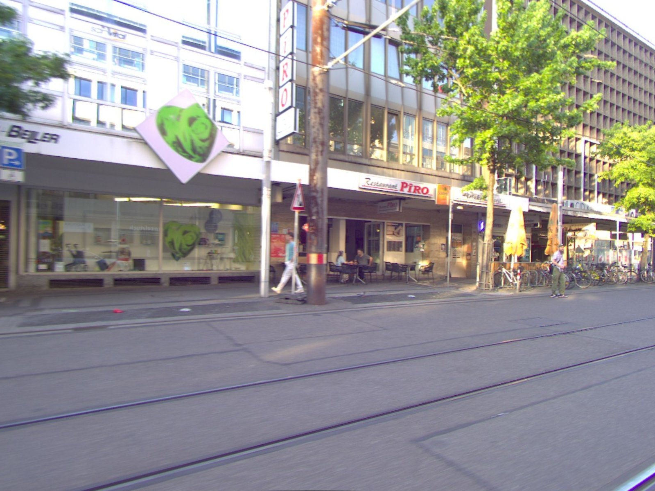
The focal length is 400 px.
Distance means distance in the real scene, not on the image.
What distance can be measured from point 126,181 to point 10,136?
12.7ft

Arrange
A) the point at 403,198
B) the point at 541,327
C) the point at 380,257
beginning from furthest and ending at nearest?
1. the point at 380,257
2. the point at 403,198
3. the point at 541,327

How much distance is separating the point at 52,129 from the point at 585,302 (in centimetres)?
1498

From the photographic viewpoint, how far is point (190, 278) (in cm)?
1394

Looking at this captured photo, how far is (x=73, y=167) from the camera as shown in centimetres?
1128

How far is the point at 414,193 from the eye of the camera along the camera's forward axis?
605 inches

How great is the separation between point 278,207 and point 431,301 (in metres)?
6.68

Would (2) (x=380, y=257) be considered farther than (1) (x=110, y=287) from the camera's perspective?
Yes

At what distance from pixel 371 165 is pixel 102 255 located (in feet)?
35.8

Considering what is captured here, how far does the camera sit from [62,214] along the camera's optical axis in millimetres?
12121

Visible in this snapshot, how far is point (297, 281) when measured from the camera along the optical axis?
1252cm

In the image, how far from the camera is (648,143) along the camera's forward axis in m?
20.8

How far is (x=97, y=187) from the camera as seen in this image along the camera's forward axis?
1194 centimetres

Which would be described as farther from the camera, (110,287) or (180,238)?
(180,238)

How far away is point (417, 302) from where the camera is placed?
11.4m

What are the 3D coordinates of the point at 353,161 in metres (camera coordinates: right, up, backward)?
(1.06, 3.39, -16.98)

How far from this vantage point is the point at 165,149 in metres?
10.2

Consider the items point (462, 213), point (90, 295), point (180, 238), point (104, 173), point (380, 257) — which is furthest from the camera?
point (462, 213)

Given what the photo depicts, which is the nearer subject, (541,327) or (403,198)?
(541,327)

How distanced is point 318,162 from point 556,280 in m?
9.65

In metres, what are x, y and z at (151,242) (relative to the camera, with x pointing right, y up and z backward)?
(-6.02, 0.08, -13.58)

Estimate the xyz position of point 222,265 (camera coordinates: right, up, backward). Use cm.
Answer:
(-384, -70, -1462)

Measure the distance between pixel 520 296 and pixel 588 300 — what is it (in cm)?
195
